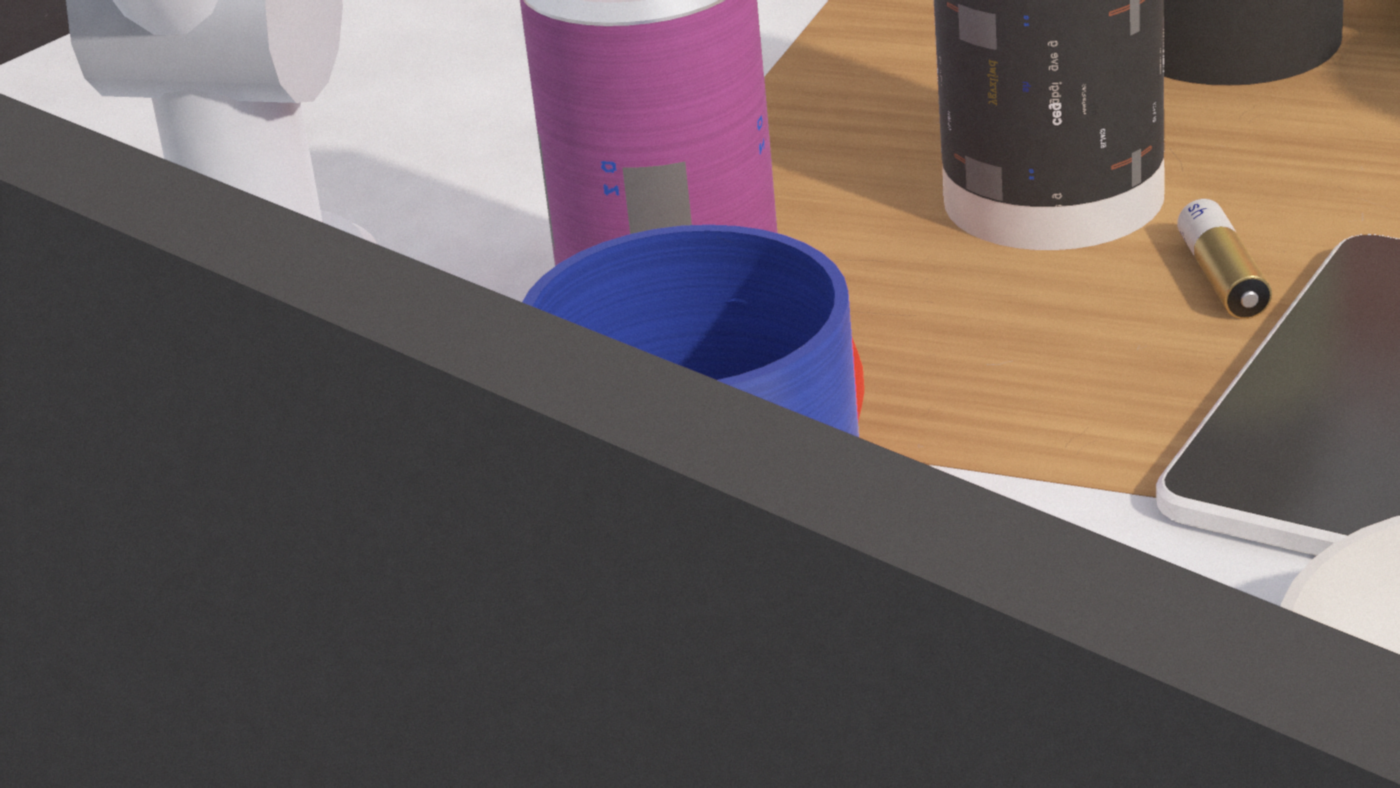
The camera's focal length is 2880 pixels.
How much distance separates the camera from the battery near x=1224, y=259, in millimeters? Number only. 844
Pixel x=398, y=485 — depth, in millimeters? Number only. 426
What is the depth value of pixel x=1054, y=728, in millimeters? Number only. 347
Is pixel x=735, y=216 more in the foreground than pixel x=525, y=374? no
